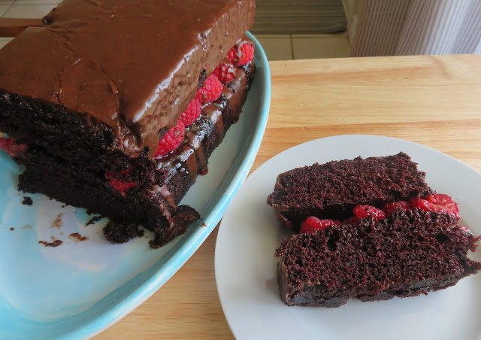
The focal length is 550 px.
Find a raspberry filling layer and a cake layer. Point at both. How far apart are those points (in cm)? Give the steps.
Raspberry filling layer: pixel (386, 211), depth ≈ 34.1 cm
Cake layer: pixel (141, 194), depth ≈ 34.0 cm
Gap in the image plane ≈ 15.3 cm
Depth gap = 34.1 − 34.0 = 0.1 cm
Total distance = √(gap in the image plane² + depth gap²) = √(15.3² + 0.1²) = 15.3 cm
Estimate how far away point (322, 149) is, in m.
0.380
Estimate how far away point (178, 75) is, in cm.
32.2
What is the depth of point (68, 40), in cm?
33.0
